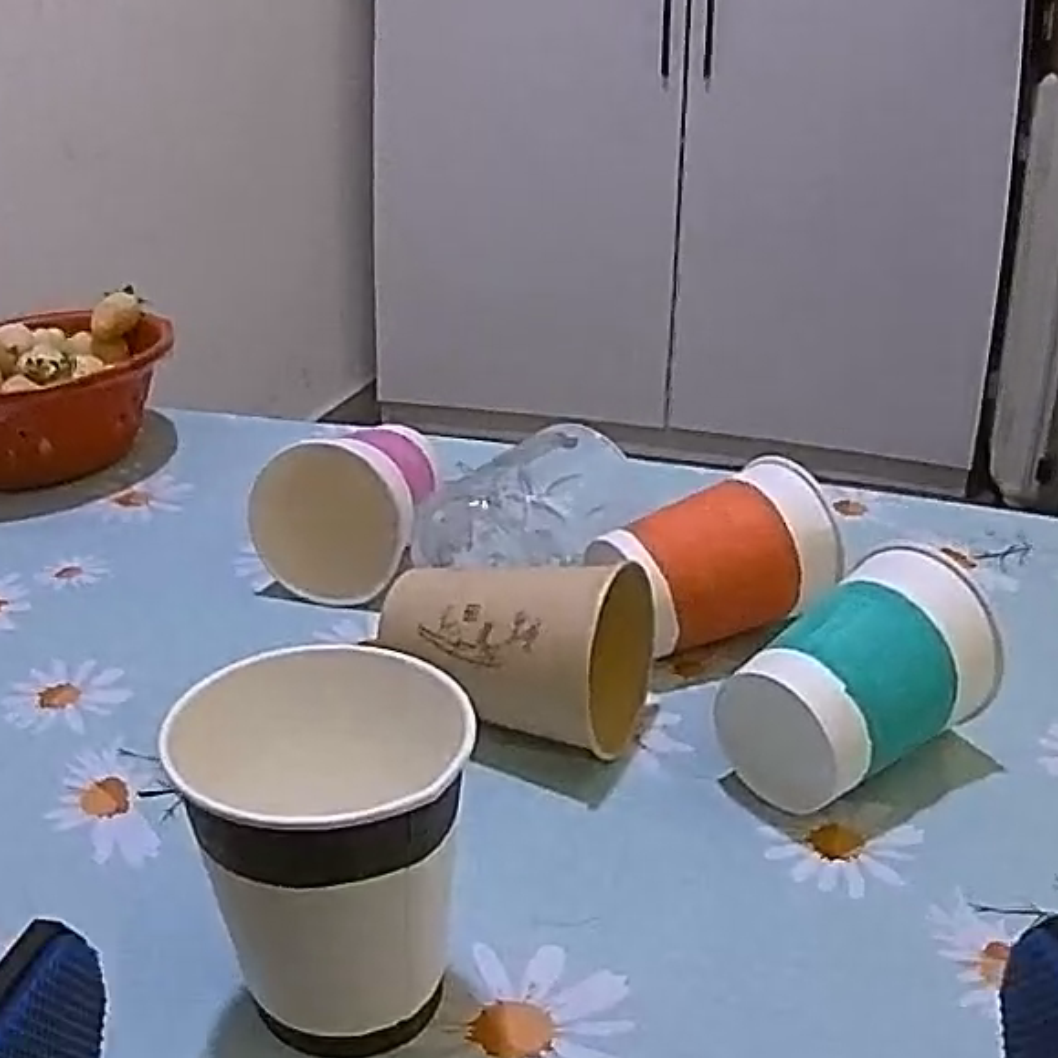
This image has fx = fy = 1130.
Q1. If this photo were rotated 90 degrees clockwise, would the brown paper cup at (521, 644) be below or above the pink-banded cup at (340, 508)?
A1. Below.

Q2. Suppose the image is rotated so its left edge becomes the top edge. Would the pink-banded cup at (340, 508) be below or above the teal-banded cup at (857, 691)?
A2. Above.

Q3. Suppose the orange-banded cup at (722, 556) and the brown paper cup at (521, 644) swapped positions. From the camera's view, which side of the brown paper cup at (521, 644) would the orange-banded cup at (722, 556) sit on, right or left?
A3. Left.

